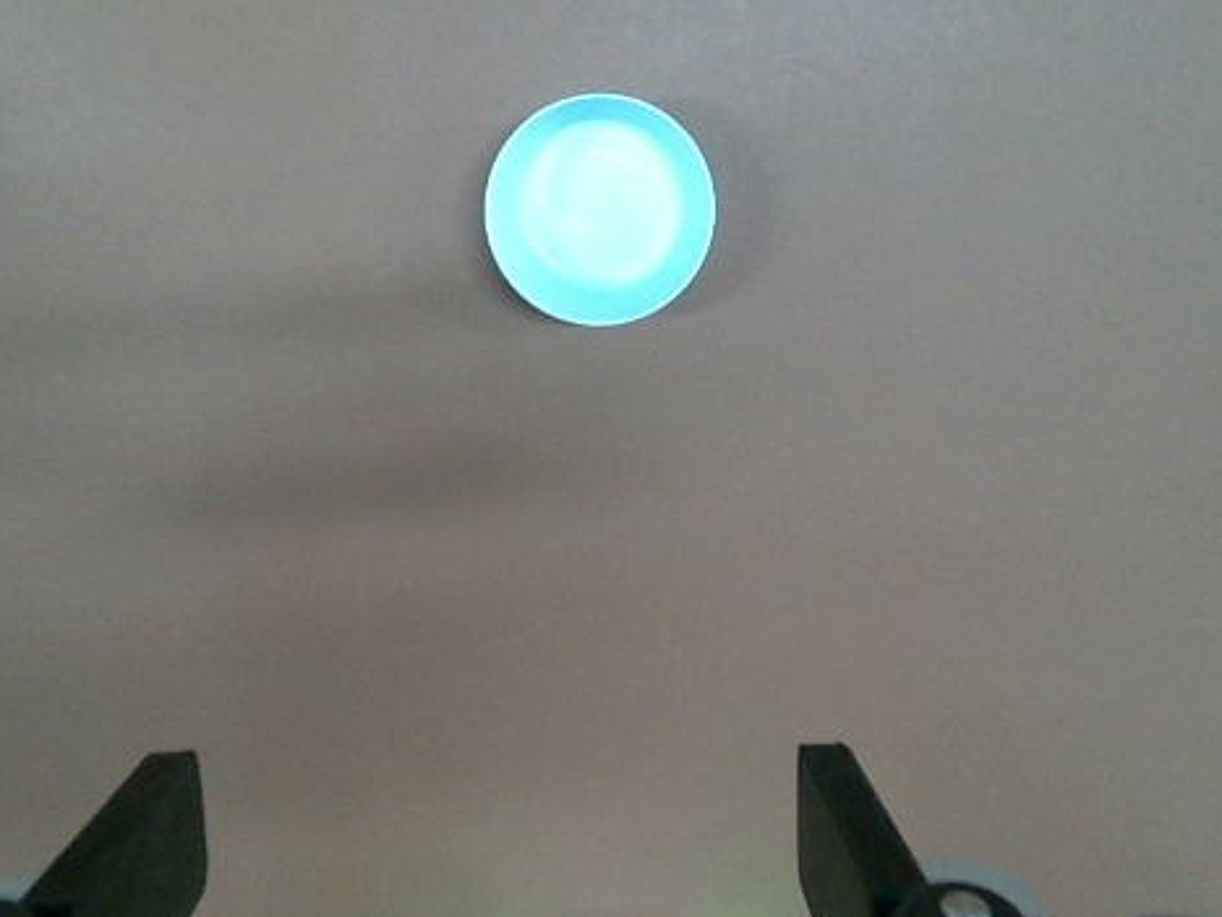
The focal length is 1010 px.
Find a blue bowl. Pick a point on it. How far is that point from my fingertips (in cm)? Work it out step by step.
Where the fingertips would meet: pixel (501, 764), depth ≈ 16.4 cm
Blue bowl: pixel (599, 189), depth ≈ 54.8 cm
Ahead = object depth - fingertip depth = 54.8 - 16.4 = 38.4 cm
Right of the fingertips ≈ 2.8 cm
Down from the fingertips ≈ -17.2 cm
Straight-line distance = √(ahead² + right² + down²) = √(38.4² + 2.8² + (-17.2)²) = 42.2 cm
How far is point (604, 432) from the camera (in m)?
0.594
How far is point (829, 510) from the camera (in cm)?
59.9
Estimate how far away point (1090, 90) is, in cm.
52.9
